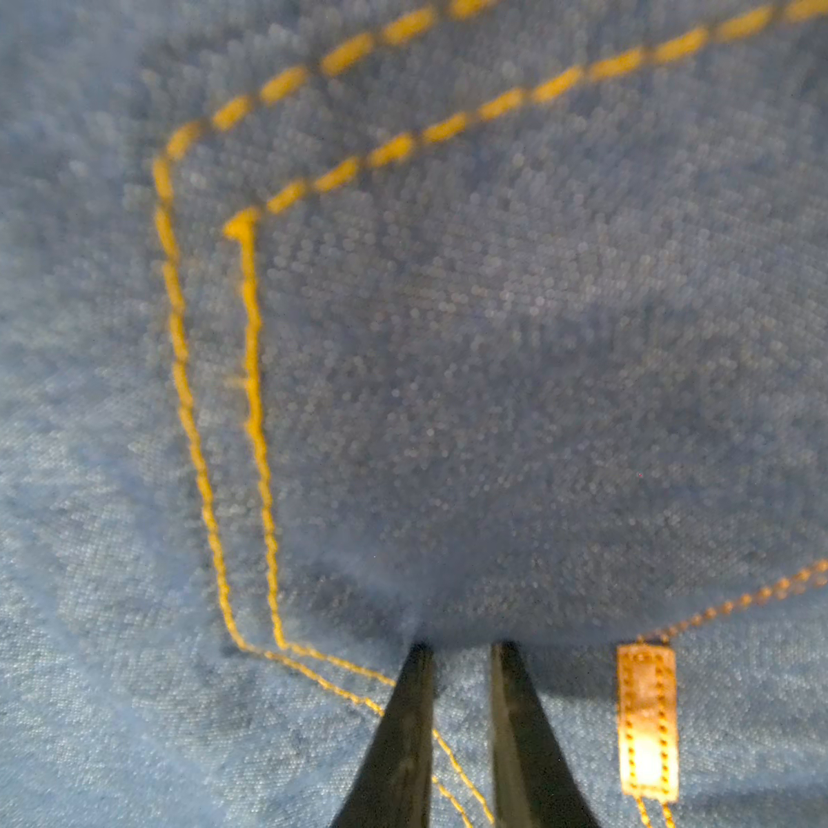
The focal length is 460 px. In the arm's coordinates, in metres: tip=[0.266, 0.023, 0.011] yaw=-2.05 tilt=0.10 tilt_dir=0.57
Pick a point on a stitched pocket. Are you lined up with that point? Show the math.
Stitched pocket: pixel (541, 359)
Going straight down, the gripper lands at: (462, 670)
Gap right in the image ≈ 0.012 m
Gap up in the image ≈ 0.064 m
Image right, in the arm's axes = (cos(yaw), sin(yaw)) = (cos(-2.05), sin(-2.05)) = (-0.461, -0.887)
Image up, in the arm's axes = (-sin(yaw), cos(yaw)) = (0.887, -0.461)
Move = gap right × image right + gap up × image up = 0.012 × (-0.461, -0.887) + 0.064 × (0.887, -0.461) = (0.051, -0.040) m
New position = tip + move = (0.266, 0.023) + (0.051, -0.040) = (0.317, -0.017) m
Distance to move = √(0.051² + (-0.040)²) = 0.065 m
Lined up (within 0.02 m)? 0.065 ≥ 0.02, so no
